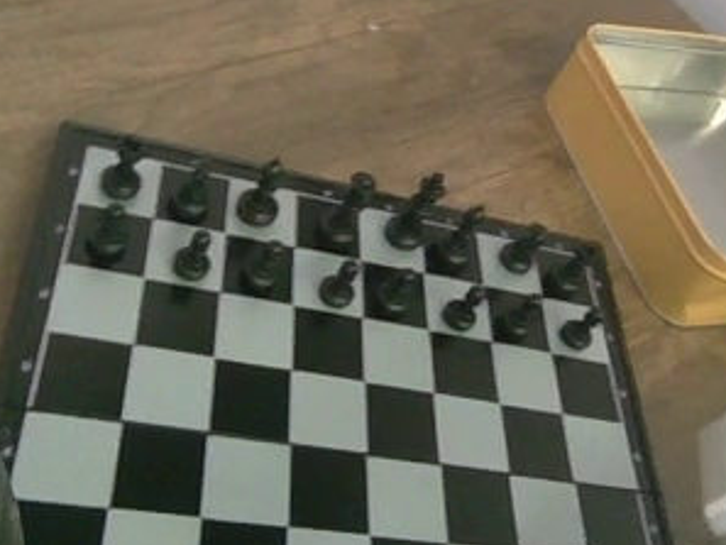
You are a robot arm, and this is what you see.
Q1. The surface at <671, 230> is how far from the surface at <111, 502>, in centimetres? Roughly is fine. Use a full sentence.
A1. Measured point to point, the surface at <111, 502> and the surface at <671, 230> are 31 centimetres apart.

Q2. Tell me how far into the scene the surface at <600, 182> sits, measured from the camera. Answer in centimetres. Roughly is fine. Use a full sentence.
A2. The camera depth at the surface at <600, 182> is 55 centimetres.

Q3. Answer this for the image: the surface at <6, 47> closer to the camera than the surface at <451, 86>?
A3. Yes

Q4. how far away is the surface at <451, 436> from the surface at <451, 86>
Answer in centimetres. Roughly is fine. Use a full sentence.
A4. Going straight from the surface at <451, 86> to the surface at <451, 436> covers 25 centimetres.

Q5. Tell me by how much the surface at <451, 436> is farther from the camera than the surface at <111, 502>. Answer in centimetres. Roughly is fine. Use a full sentence.
A5. The distance from the camera to the surface at <451, 436> exceeds that to the surface at <111, 502> by 6 centimetres.

Q6. From where the camera stands, is the surface at <96, 294> or the surface at <671, 230> closer? Use a full sentence.
A6. Of the surface at <96, 294> and the surface at <671, 230>, nearest the camera position is the surface at <96, 294>.

Q7. What's the as-the-crow-flies distance from the surface at <600, 182> to the surface at <96, 294>, in centimetres? Roughly is fine. Use a full sentence.
A7. The segment joining the surface at <600, 182> and the surface at <96, 294> has a length of 30 centimetres.

